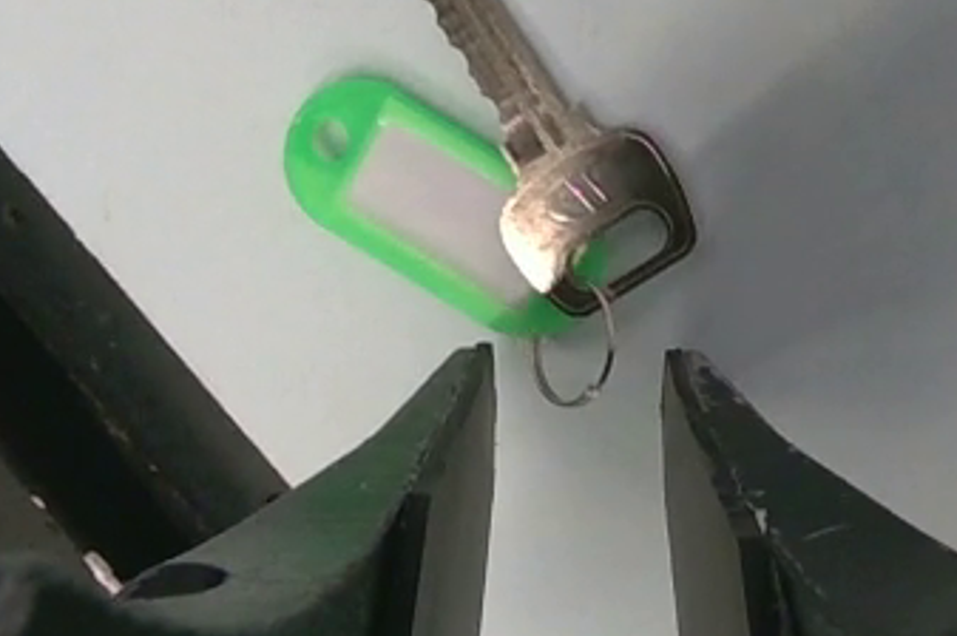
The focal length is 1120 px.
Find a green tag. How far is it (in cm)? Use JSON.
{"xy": [381, 168], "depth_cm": 15.9}
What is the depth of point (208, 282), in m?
0.176
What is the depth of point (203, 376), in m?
0.181
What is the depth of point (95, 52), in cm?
17.1
